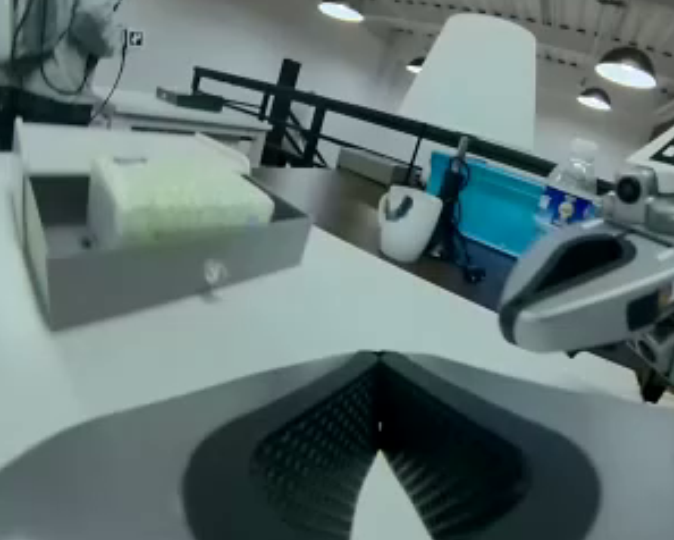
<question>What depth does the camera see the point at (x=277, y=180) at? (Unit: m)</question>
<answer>0.703</answer>
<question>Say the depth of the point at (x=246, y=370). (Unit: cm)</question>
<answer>23.1</answer>
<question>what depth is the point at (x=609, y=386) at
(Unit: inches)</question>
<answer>10.9</answer>
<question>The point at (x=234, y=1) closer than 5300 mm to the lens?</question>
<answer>yes</answer>
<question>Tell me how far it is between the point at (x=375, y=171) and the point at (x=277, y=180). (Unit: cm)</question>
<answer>36.9</answer>
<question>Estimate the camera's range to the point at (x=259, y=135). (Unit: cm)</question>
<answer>170.2</answer>
